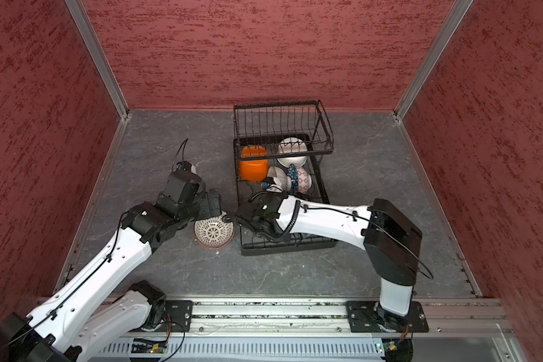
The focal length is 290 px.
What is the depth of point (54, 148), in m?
0.833
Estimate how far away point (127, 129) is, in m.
1.197
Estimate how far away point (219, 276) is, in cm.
81.9
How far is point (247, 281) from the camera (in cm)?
81.1
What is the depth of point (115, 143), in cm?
118.5
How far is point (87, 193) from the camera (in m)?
1.008
